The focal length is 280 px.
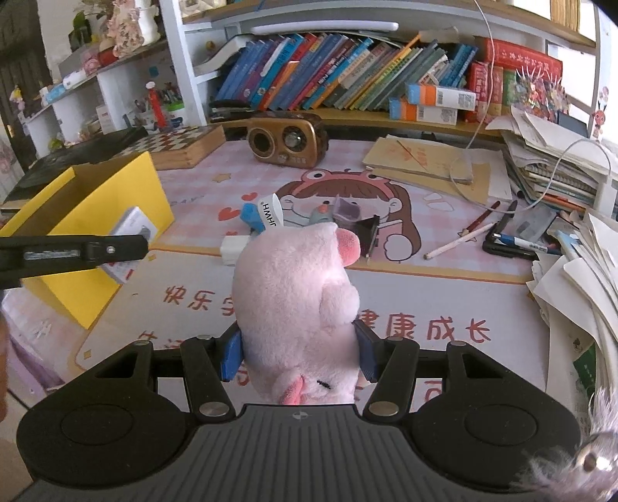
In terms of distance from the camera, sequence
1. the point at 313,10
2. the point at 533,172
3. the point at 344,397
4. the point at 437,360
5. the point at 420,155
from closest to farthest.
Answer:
the point at 437,360
the point at 344,397
the point at 533,172
the point at 420,155
the point at 313,10

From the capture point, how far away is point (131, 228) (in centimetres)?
18.8

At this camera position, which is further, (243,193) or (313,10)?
(313,10)

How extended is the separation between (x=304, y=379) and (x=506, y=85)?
754 millimetres

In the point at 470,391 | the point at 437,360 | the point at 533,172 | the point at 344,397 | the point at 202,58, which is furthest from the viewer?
the point at 202,58

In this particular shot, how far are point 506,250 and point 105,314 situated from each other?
0.48 m

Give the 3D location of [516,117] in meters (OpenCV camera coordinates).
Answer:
(0.410, -0.260, 0.376)

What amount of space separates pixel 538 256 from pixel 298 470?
0.35 m

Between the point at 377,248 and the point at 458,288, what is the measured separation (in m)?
0.10

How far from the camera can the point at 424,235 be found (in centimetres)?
32.0

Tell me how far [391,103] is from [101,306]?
614mm

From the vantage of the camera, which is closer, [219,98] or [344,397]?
[344,397]

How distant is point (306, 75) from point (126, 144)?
527 millimetres

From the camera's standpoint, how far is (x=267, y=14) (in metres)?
0.50

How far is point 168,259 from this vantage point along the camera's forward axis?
34.4 cm

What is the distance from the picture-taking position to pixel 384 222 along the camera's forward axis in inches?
13.68

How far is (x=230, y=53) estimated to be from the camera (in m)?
0.53

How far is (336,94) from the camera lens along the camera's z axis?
0.59 metres

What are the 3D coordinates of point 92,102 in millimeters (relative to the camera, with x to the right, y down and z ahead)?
(-961, -721, 953)

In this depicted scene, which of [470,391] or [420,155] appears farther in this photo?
[420,155]

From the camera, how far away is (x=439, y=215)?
344mm

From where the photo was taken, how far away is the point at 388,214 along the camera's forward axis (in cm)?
35.7

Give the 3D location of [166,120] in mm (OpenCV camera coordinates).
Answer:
(-374, -389, 697)
